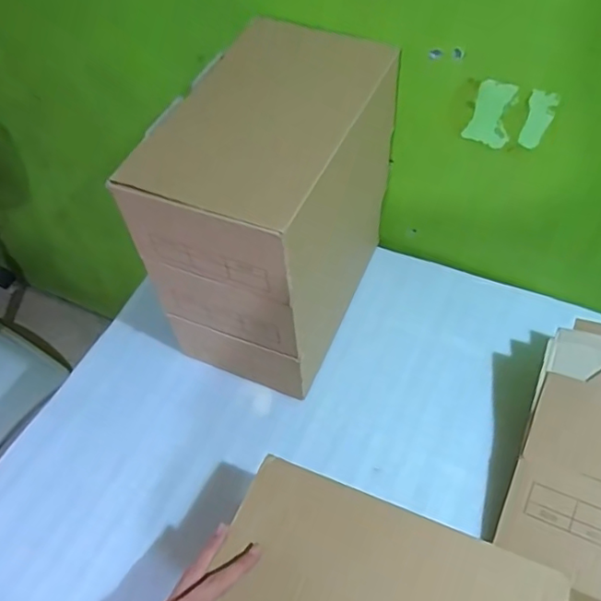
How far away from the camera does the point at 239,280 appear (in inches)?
23.47

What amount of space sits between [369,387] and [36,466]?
17.80 inches

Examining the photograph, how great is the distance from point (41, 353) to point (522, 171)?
1.62 meters

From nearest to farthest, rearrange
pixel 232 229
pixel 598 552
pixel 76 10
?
pixel 232 229
pixel 598 552
pixel 76 10

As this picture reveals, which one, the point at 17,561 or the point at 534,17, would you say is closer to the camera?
the point at 534,17

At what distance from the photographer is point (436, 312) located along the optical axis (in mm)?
862

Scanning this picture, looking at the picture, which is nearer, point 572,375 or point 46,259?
point 572,375

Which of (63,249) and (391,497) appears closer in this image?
(391,497)

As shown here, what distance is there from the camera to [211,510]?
71.0 cm

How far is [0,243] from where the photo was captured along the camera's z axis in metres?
1.83

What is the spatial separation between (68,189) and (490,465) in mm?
1144

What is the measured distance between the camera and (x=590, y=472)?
0.64m

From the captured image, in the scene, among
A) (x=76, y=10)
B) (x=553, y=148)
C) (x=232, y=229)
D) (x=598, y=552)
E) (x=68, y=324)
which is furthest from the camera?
(x=68, y=324)

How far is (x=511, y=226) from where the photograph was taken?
80.5 centimetres

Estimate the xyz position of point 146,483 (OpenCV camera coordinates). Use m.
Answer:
(-0.196, 0.232, 0.727)

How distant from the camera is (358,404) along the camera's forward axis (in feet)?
2.55

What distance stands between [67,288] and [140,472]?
130.0cm

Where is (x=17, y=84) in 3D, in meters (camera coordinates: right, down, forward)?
(-0.540, -0.413, 1.096)

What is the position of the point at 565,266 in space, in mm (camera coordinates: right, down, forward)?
(375, -48, 810)

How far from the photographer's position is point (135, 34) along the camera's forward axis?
0.85 meters

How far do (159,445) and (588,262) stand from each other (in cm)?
63.0

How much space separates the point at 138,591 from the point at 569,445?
52.3 centimetres

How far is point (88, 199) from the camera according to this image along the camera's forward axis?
139.0cm
